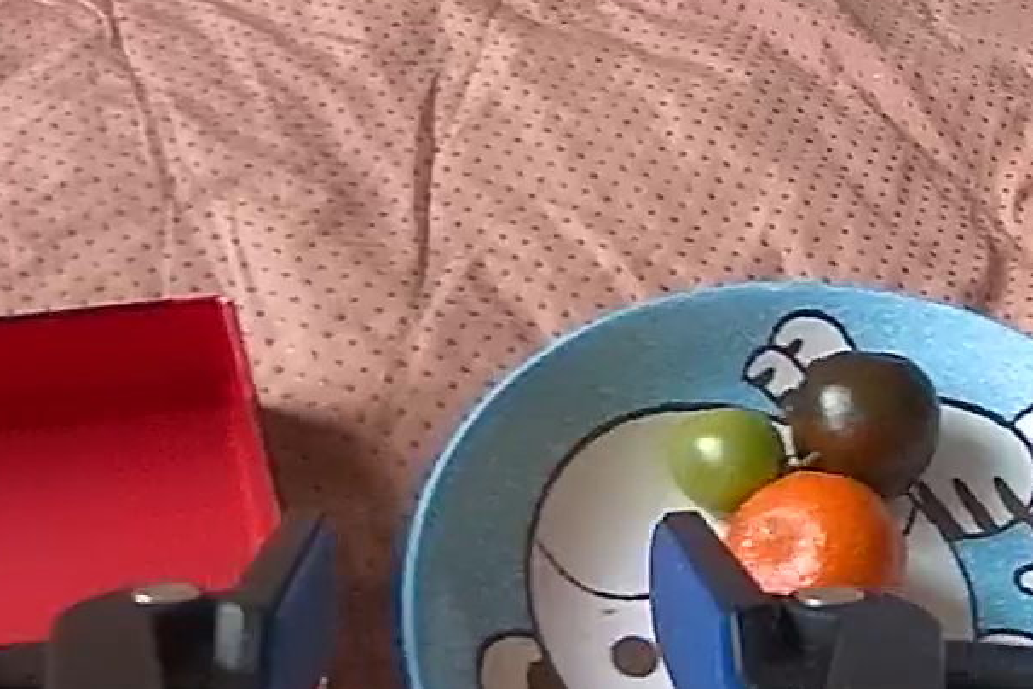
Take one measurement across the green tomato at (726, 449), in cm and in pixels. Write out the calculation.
Actual span ≈ 2.7 cm
Opposite edges: (678, 487), (768, 417)
Span in pixels = sqrt((768 - 678)^2 + (487 - 417)^2) = 114 px
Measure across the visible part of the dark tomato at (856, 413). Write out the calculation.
Actual span ≈ 3.7 cm
Opposite edges: (793, 389), (937, 444)
Span in pixels = sqrt((937 - 793)^2 + (444 - 389)^2) = 154 px
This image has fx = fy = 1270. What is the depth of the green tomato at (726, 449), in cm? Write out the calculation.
Depth = focal length * actual span / span in pixels = 1270 * 2.7 / 114 = 30.1 cm
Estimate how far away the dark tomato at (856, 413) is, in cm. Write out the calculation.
Depth = focal length * actual span / span in pixels = 1270 * 3.7 / 154 = 30.5 cm
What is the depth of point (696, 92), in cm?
40.5
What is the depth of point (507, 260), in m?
0.350
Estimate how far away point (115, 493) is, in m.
0.274
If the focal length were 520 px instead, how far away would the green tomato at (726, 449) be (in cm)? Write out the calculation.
Depth = focal length * actual span / span in pixels = 520 * 2.7 / 114 = 12.3 cm
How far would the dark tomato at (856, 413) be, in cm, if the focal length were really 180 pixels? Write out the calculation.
Depth = focal length * actual span / span in pixels = 180 * 3.7 / 154 = 4.3 cm
